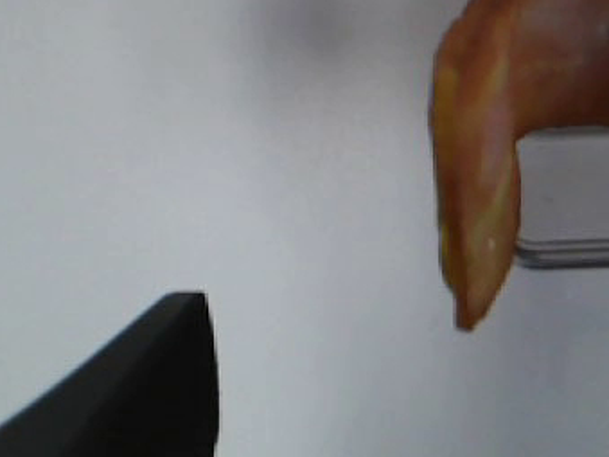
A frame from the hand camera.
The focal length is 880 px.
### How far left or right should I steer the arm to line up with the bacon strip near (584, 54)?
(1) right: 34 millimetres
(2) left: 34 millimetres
(1)

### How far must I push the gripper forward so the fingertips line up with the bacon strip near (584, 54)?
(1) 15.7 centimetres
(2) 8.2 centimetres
(2)

